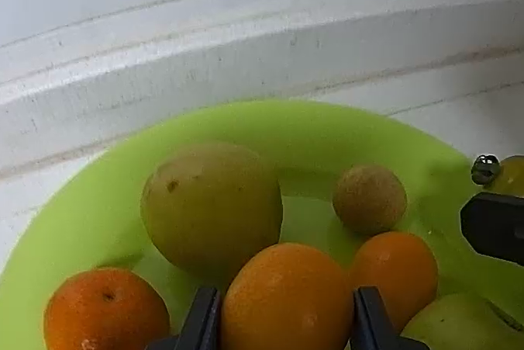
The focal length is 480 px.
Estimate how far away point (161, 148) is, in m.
0.205
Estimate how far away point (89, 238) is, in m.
0.178
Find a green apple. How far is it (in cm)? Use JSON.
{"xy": [474, 347], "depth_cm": 11.7}
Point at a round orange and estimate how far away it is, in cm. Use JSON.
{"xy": [284, 325], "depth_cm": 10.0}
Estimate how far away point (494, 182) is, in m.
0.139
